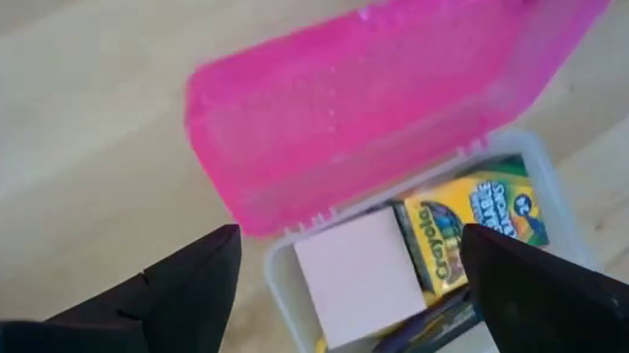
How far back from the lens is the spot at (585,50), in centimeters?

32.4 centimeters

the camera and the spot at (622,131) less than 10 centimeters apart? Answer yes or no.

no

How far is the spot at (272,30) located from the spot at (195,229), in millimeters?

153 millimeters

